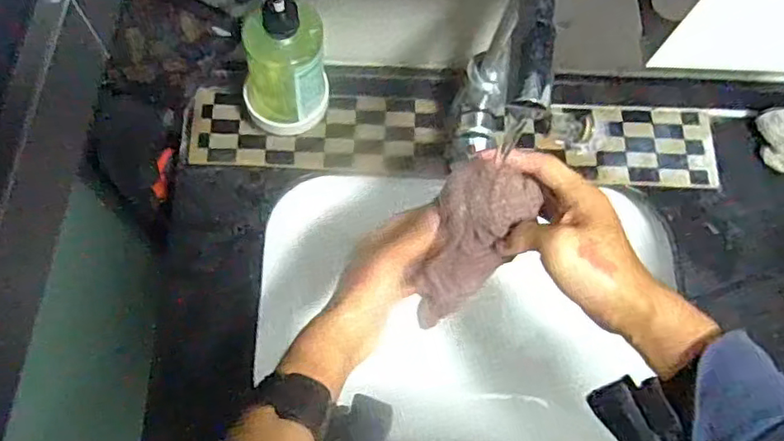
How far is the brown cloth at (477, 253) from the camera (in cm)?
53.1
